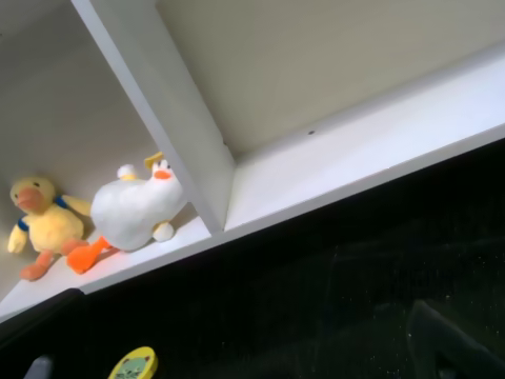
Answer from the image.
Seen from the camera, does reaching the yellow plush duck at (52, 225) from its left put the hand between the white plush duck at (136, 205) and the yellow plush duck at (52, 225)?
Options: no | yes
no
With the camera turning leftward, would whatever is at the centre of the current view leave the shot earlier or later than the yellow plush duck at (52, 225)?
Options: earlier | later
earlier
If a plan requires the white plush duck at (136, 205) to be left of the gripper in the camera view, is that requirement met?
Options: yes | no
yes
